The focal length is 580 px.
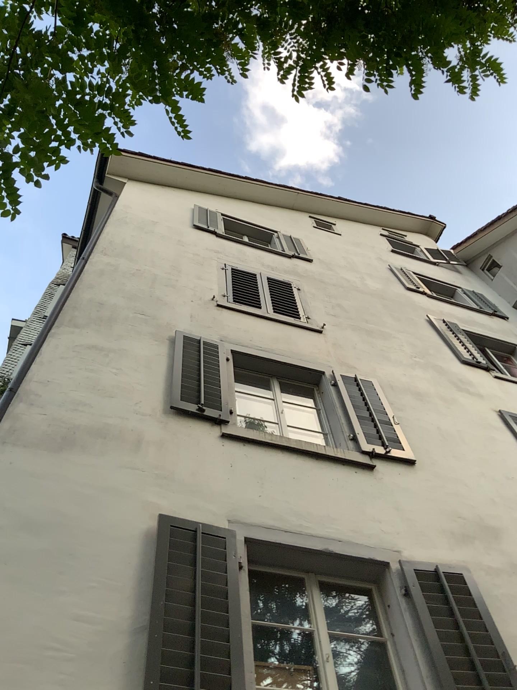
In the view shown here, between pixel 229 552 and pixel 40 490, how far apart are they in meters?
1.27

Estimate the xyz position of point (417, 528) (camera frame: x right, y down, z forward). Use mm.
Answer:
(1239, 1448, 4523)

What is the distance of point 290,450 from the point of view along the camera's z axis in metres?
4.91

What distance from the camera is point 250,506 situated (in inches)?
164

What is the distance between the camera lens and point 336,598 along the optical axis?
4184 mm

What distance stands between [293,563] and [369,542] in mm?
606

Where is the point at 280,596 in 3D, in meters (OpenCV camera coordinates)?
(0.15, 1.78, 4.08)

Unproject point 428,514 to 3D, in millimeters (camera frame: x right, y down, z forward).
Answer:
(1381, 1401, 4719)

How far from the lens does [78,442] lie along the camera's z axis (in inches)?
164

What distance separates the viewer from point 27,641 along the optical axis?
2885mm

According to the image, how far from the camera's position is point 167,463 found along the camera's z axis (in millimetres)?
4266

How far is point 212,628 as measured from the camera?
10.4 ft

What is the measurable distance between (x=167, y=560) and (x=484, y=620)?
2.21m

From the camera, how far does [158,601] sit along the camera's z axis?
10.7 ft

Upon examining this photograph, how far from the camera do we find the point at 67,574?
128 inches
